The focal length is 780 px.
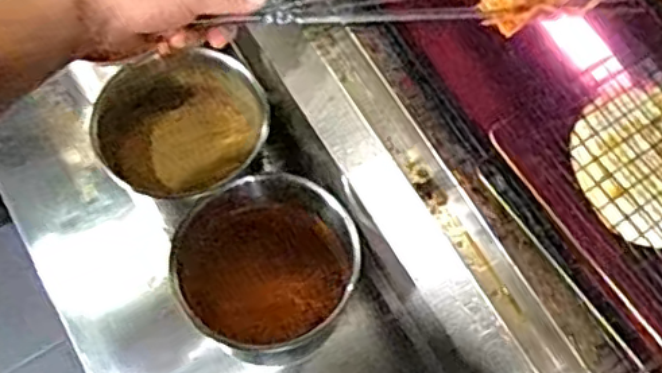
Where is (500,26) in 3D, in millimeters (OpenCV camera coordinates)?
(129, -122, 595)

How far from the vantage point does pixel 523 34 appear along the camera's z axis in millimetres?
587

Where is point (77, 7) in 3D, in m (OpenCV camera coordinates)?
(-0.171, -0.121, 0.535)

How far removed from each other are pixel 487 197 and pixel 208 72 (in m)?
0.336

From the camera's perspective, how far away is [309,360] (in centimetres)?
71.7

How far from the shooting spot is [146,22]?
21.71 inches

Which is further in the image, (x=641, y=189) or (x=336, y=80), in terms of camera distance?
(x=336, y=80)

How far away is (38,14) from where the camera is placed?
0.532 m

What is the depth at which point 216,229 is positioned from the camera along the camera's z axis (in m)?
0.728

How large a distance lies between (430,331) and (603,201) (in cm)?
25.0

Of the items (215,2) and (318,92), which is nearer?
(215,2)

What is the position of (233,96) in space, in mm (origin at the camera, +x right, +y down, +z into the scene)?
(-97, -90, 787)

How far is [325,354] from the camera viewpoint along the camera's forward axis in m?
0.717

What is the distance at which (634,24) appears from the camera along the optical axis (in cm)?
59.4

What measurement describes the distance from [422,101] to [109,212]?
0.367m

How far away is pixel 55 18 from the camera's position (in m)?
0.537

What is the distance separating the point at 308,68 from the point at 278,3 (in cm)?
6.9

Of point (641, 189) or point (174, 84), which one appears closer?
point (641, 189)

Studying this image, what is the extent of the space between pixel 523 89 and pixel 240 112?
1.058 feet

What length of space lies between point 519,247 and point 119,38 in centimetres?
32.1

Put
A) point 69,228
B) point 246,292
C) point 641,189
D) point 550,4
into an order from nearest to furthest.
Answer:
point 641,189 → point 550,4 → point 246,292 → point 69,228

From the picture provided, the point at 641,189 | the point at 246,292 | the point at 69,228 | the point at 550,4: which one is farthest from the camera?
the point at 69,228

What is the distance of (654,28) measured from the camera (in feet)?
1.951
